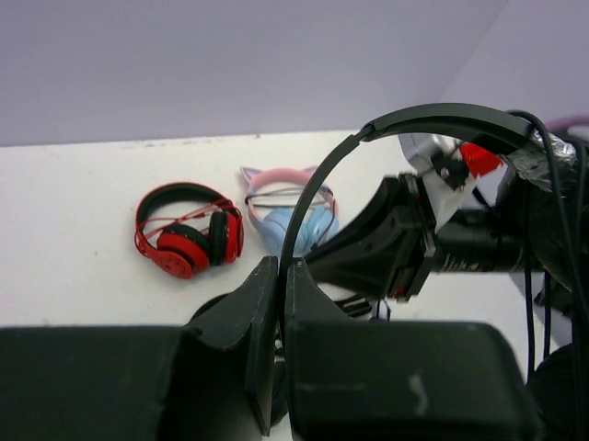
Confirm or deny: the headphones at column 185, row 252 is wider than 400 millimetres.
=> no
